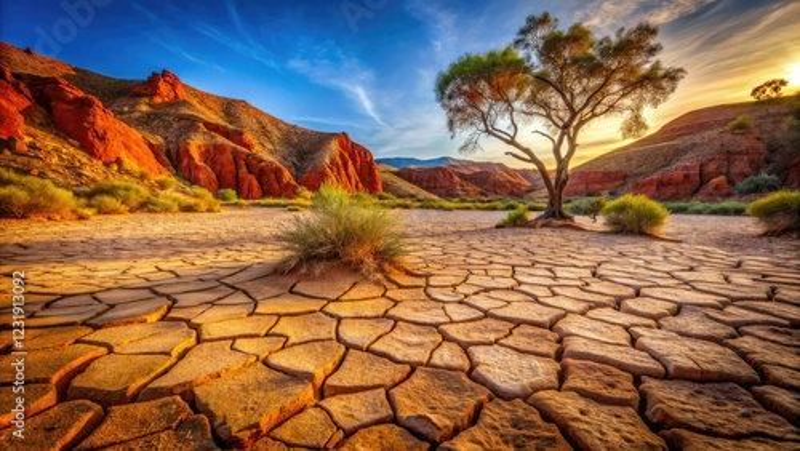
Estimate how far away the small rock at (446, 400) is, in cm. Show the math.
Edges: (408, 378), (468, 426)
Physical size ~ 29.7 cm
Apparent size = sqrt((468 - 408)**2 + (426 - 378)**2) = 77 px
Focal length ~ 300 px
Distance from the camera = focal length * physical size / apparent size = 300 * 29.7 / 77 = 115.7 cm
